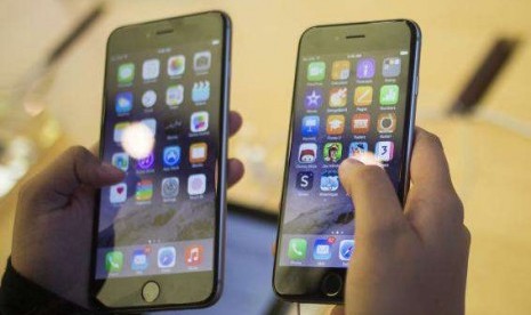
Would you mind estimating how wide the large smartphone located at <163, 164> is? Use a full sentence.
The width across the large smartphone located at <163, 164> works out to 3 in.
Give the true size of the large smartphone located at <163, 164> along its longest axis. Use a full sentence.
The longest measurement of the large smartphone located at <163, 164> is around 6 in.
